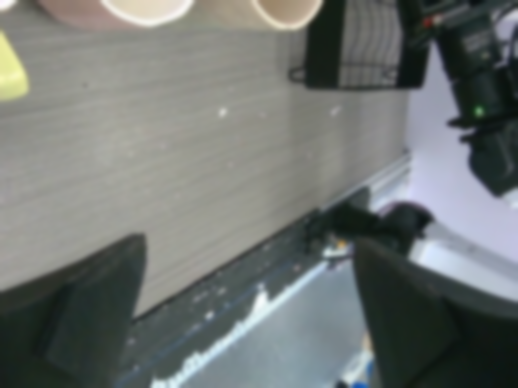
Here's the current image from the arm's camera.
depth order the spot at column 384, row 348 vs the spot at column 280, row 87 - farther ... the spot at column 280, row 87
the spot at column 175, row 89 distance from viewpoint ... 34.1 centimeters
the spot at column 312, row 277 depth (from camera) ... 62.9 centimeters
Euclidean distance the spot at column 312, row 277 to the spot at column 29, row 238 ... 46.5 centimeters
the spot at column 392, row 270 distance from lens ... 10.4 centimeters
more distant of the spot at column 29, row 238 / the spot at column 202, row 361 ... the spot at column 202, row 361
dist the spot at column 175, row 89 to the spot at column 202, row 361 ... 35.2 centimeters
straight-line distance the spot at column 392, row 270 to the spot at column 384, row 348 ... 2.7 centimeters
